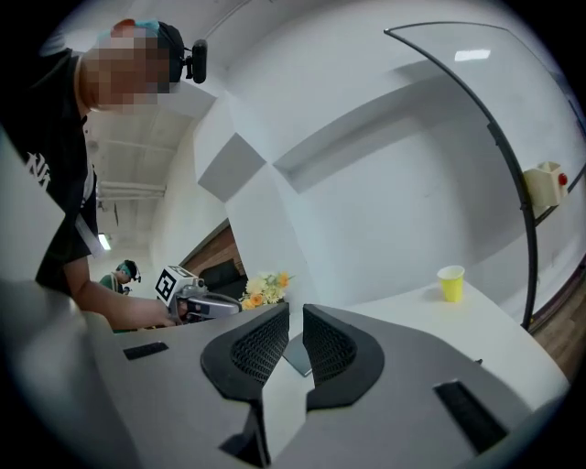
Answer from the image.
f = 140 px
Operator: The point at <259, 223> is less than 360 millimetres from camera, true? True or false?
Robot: false
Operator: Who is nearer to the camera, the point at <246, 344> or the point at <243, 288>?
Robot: point at <246, 344>
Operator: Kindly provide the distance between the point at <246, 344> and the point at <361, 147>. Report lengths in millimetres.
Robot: 762
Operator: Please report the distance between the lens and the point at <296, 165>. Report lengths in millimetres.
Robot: 694
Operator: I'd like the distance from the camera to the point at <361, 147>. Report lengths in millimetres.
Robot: 543
